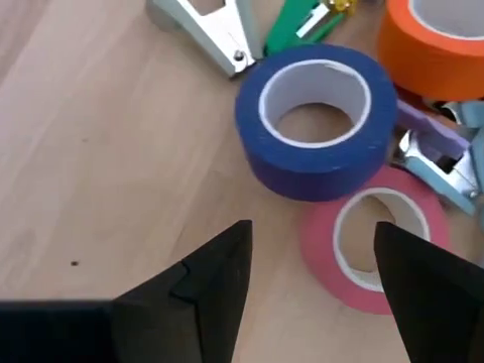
1. Tell me the gap between the fingertips and the purple roll at (317, 115). Measure in inches. Round it. Just the number.
3
2. fingertips—the orange roll at (461, 40) distance? Measure in inches. Round it. Just the number.
4
3. In image space from the wrist cam, does the gripper go up or down toward the pink-red roll at (321, 249)?
down
